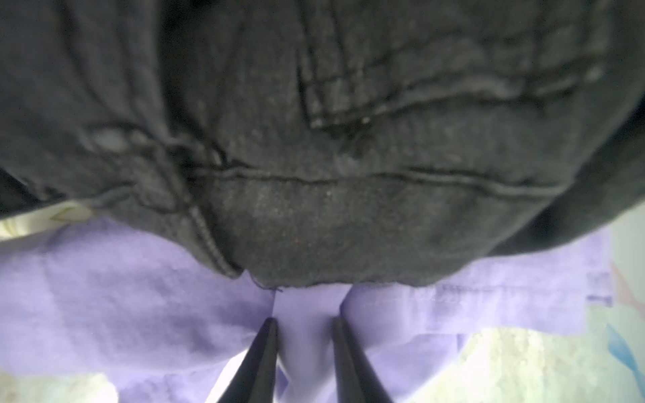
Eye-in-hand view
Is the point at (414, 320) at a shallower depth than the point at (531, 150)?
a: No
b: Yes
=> a
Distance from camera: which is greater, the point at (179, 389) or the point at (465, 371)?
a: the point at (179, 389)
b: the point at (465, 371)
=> b
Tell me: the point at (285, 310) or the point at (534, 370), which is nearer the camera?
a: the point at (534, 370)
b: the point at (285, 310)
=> b
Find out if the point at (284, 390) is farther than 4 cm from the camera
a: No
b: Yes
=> b
